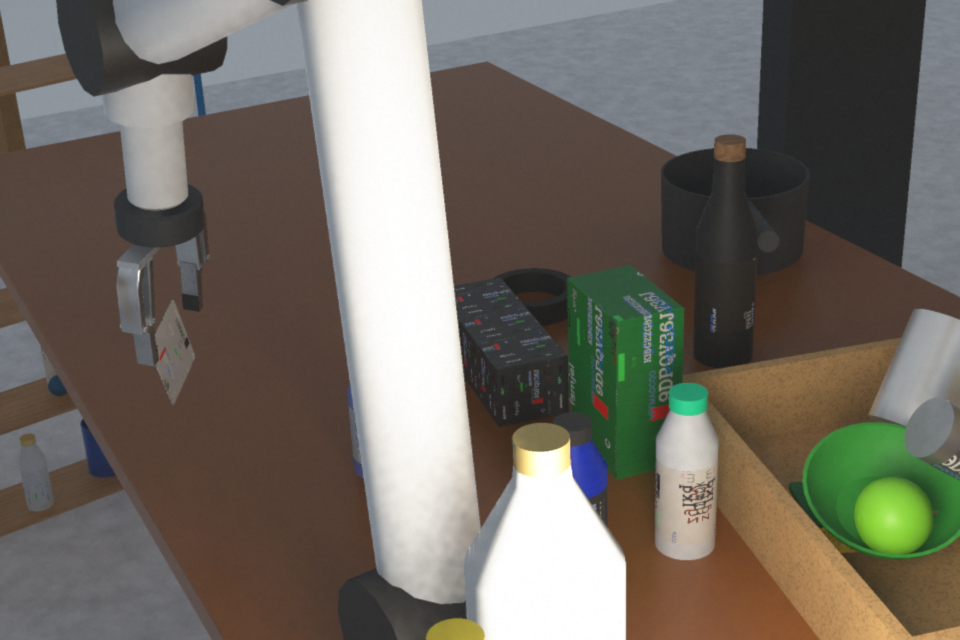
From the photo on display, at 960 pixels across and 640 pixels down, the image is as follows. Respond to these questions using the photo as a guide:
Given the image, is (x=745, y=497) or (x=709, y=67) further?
(x=709, y=67)

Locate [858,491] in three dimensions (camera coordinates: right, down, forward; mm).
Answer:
(304, 138, 1190)

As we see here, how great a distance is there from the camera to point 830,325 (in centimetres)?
156.1

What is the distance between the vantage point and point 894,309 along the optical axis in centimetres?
158.8

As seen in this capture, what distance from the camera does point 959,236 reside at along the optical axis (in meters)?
4.05

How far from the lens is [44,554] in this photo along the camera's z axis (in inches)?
112.65

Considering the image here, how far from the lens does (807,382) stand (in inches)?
53.00

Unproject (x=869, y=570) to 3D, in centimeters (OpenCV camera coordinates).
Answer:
(30.7, 19.8, 116.9)

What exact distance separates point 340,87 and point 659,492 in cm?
50.8

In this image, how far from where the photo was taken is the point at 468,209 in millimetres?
1896

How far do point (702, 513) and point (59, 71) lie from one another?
6.299 ft

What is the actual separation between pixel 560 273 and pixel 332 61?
86.2 centimetres

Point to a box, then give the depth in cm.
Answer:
(623, 363), 125.8 cm

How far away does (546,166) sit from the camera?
202.6 cm

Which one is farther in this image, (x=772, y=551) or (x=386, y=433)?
(x=772, y=551)

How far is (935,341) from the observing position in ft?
4.01

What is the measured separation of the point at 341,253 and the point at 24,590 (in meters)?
2.12

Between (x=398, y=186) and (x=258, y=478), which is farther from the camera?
(x=258, y=478)
